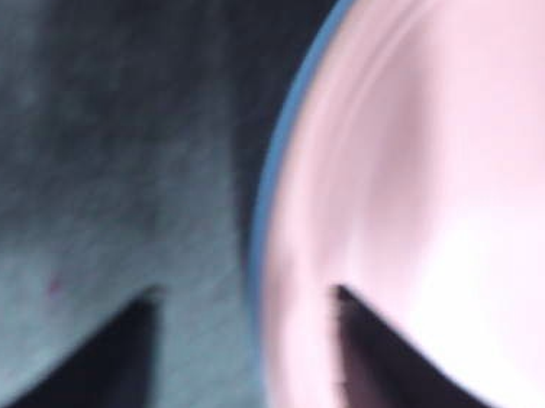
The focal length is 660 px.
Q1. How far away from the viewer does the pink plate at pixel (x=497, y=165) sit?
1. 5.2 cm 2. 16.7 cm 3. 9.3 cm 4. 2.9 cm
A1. 2

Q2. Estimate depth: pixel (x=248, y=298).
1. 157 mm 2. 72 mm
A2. 1

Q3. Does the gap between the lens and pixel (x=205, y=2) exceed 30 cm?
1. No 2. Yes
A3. 1

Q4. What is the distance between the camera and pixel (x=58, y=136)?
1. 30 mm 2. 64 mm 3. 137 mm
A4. 3

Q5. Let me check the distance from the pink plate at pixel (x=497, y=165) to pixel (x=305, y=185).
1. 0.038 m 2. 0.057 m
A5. 2

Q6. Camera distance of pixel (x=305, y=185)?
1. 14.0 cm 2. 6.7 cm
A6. 1

